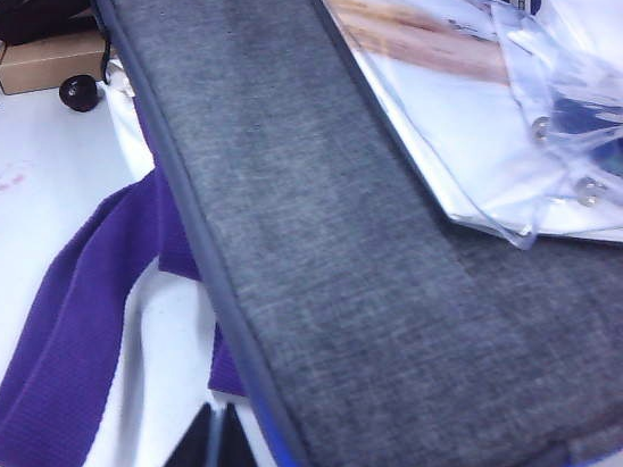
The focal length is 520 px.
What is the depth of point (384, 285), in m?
0.161
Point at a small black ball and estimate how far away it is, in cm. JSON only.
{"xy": [79, 92], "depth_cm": 41.2}
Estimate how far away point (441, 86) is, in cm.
23.1
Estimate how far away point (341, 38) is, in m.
0.249
